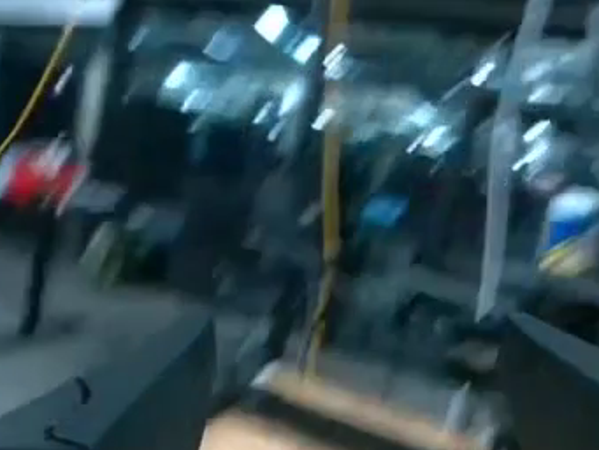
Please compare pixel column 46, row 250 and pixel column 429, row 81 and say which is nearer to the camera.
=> Pixel column 46, row 250
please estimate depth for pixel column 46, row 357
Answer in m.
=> 2.70 m
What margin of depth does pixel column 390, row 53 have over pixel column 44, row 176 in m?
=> 0.84 m
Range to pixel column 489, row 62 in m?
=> 3.25 m
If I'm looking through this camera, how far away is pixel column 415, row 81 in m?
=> 3.37 m
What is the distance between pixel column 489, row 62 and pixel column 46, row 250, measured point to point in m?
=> 2.62 m
